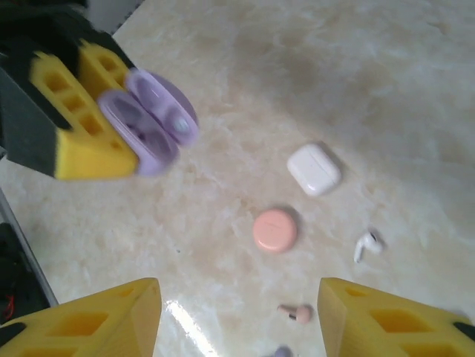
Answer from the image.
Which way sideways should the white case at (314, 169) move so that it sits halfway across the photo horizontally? left
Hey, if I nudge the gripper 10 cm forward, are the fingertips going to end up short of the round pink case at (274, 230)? yes
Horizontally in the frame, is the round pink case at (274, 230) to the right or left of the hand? right
